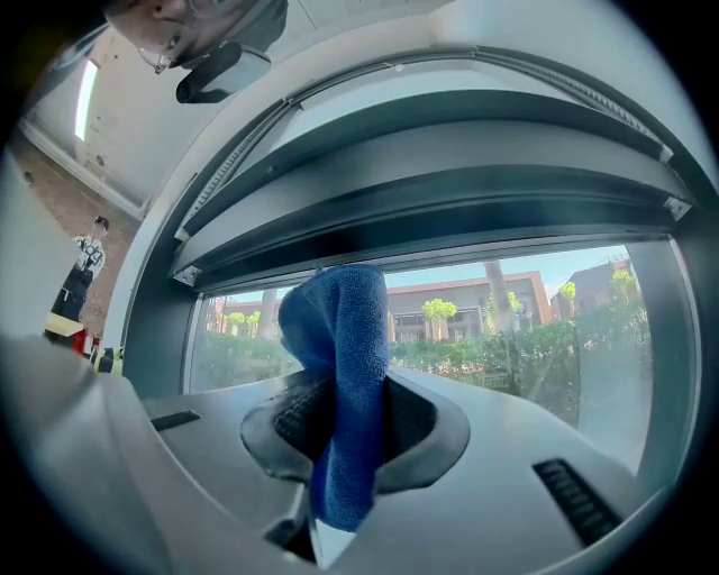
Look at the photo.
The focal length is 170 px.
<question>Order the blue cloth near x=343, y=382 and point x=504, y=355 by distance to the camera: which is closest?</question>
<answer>blue cloth near x=343, y=382</answer>
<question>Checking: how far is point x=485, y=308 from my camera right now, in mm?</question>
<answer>147</answer>
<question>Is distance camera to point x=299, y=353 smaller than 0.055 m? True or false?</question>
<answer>False</answer>
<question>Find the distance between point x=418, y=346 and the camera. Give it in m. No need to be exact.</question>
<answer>0.16</answer>
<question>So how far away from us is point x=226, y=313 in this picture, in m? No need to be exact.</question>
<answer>0.26</answer>
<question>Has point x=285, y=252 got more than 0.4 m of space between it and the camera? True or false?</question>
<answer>False</answer>
